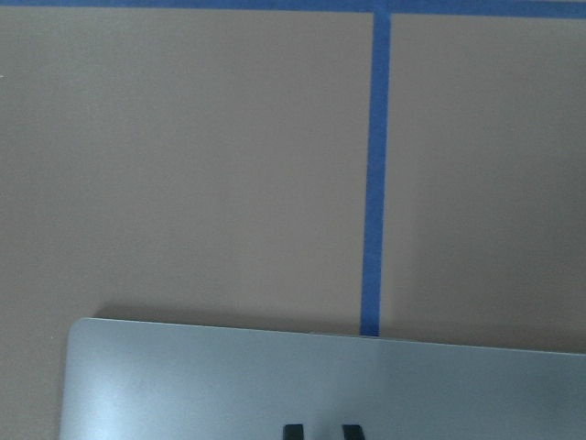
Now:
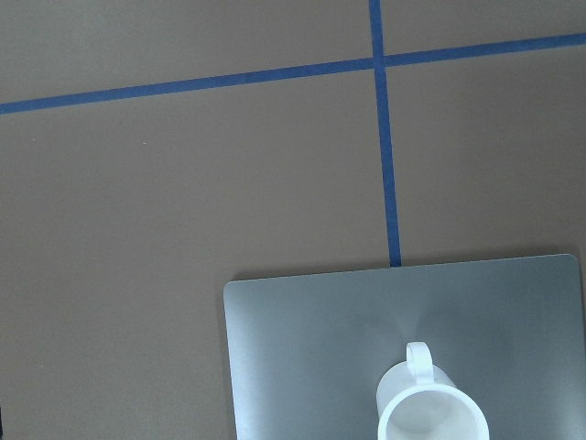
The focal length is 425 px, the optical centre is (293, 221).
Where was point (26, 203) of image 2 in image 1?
out of view
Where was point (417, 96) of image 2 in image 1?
[436, 64]
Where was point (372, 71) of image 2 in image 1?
[370, 16]
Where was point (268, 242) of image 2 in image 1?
[165, 263]
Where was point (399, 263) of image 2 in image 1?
[375, 330]
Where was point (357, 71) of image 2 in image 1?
[347, 15]
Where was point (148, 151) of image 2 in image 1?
[5, 93]
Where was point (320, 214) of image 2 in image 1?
[257, 228]
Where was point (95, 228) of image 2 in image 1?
out of view
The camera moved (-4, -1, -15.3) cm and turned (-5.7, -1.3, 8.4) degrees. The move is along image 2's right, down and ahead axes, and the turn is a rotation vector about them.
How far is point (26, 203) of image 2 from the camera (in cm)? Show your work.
Match in image 1: out of view, so can't triangulate
Depth ~ 41.4 cm
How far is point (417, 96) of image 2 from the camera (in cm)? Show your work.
Match in image 1: (436, 64)
Lens distortion: small
Without the rotation = (436, 64) rotated by (5.7, 1.3, -8.4) degrees = (425, -9)
Shift in y = -9 - 96 = -105 px
Pixels from centre = -9 - 221 = -230 px
Depth = (focal length * move down - pixels from centre * move ahead) / shift = (425 * (-1) - (-230) * (-15.3)) / (-105) = (-425 - 3519) / (-105) = -3944 / (-105) = 37.6 cm
